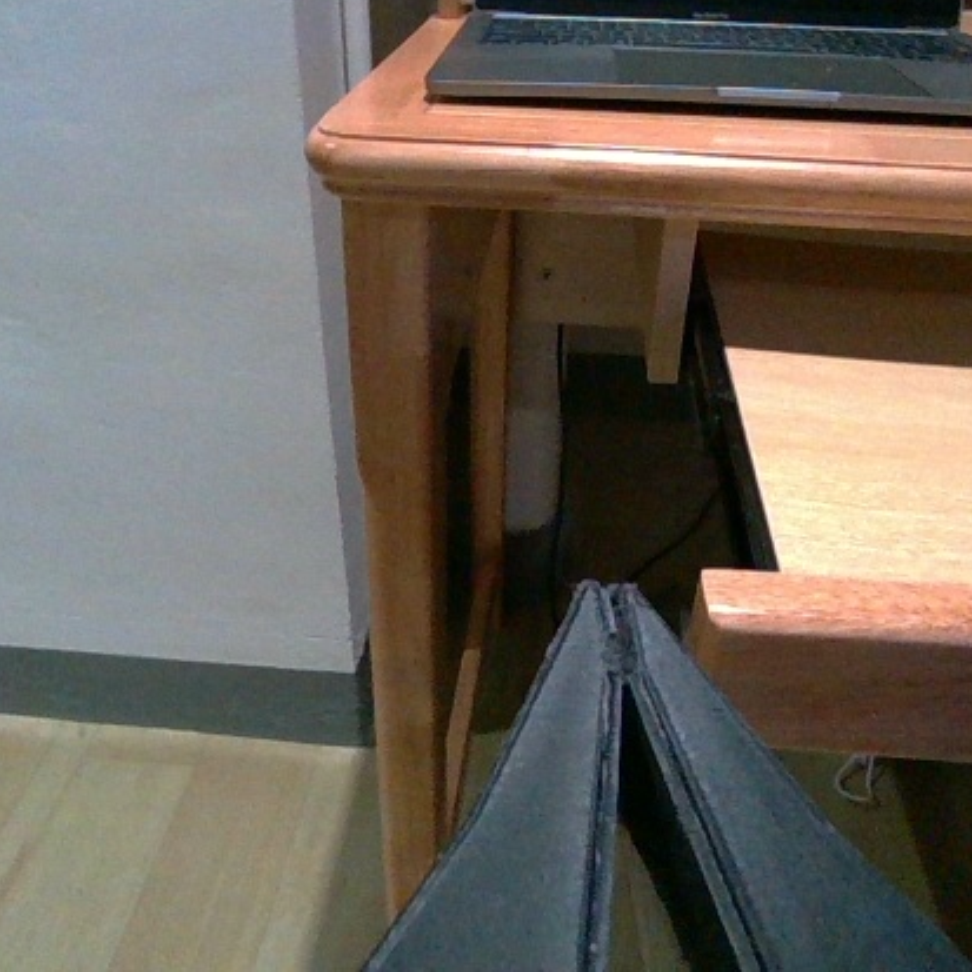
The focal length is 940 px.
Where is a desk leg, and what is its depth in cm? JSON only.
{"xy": [387, 241], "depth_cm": 38.3}
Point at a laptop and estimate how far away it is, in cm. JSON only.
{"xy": [716, 20], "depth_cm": 57.2}
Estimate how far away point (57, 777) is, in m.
0.94
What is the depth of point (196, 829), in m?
0.90
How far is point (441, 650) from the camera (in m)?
0.55
